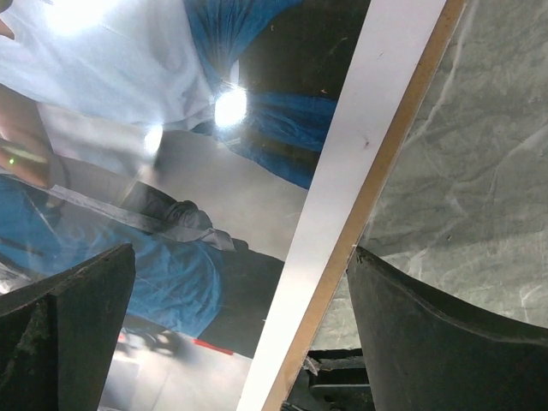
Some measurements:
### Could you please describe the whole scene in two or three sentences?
Two dark gripper fingers reach in from the lower corners, on either side of a diagonal white strip with a brown edge. To the left is a glossy area showing blue and white fabric-like shapes and bright spots of light. To the right is a grey surface with paler streaks.

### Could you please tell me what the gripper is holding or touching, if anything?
Nothing clearly held; the right finger is at the strip's brown edge

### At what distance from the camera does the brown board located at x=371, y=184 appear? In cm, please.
12.7

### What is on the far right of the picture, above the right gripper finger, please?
A grey surface with pale streaks

